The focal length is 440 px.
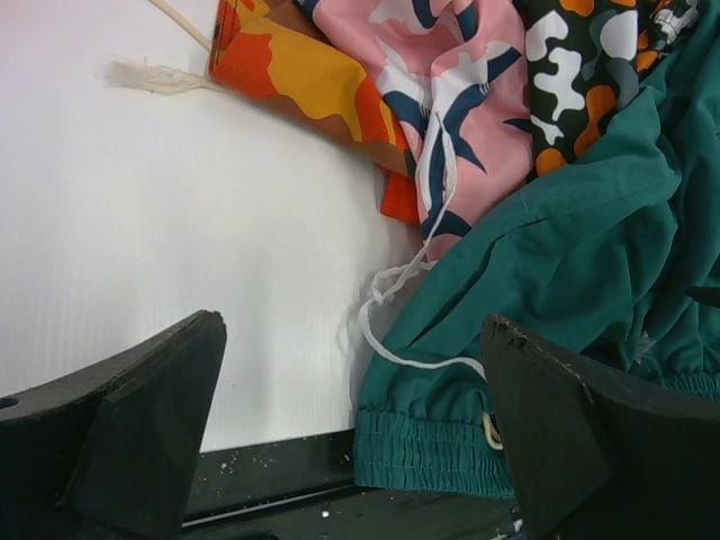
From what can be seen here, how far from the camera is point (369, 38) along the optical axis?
303 millimetres

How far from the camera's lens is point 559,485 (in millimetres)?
93

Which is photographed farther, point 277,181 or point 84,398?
point 277,181

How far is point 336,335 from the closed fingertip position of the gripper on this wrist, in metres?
0.164

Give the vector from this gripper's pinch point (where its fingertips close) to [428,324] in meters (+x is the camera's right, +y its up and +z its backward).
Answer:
(0.049, -0.017, -0.149)

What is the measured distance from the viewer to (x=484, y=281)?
0.293 metres

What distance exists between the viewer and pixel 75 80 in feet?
0.853

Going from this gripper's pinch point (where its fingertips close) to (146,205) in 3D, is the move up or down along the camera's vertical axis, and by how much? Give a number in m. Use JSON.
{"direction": "up", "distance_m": 0.059}

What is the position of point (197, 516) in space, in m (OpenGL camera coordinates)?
(-0.093, -0.138, -0.248)

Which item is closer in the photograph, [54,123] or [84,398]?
[84,398]

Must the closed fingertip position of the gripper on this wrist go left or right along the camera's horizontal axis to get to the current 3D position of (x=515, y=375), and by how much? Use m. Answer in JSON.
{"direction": "right", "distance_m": 0.044}

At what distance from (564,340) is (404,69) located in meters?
0.219

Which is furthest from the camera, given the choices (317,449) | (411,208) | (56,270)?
(411,208)

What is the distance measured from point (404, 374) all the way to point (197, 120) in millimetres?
219

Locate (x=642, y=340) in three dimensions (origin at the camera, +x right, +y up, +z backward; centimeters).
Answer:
(21.4, -5.2, -33.3)

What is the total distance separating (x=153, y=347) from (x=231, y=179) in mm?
208

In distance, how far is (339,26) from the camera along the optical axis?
0.304 metres

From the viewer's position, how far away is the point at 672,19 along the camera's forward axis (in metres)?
0.325

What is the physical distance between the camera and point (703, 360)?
33.8 cm

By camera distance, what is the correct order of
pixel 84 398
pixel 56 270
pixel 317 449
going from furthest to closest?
pixel 317 449 > pixel 56 270 > pixel 84 398

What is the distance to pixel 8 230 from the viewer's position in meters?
0.229

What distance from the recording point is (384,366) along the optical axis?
0.299m

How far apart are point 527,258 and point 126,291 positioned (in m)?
0.254

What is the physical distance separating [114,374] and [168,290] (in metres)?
0.184

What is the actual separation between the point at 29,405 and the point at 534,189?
0.280m

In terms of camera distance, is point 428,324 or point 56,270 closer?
point 56,270

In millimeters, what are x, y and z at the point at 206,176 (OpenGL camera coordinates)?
(-101, 63, -287)
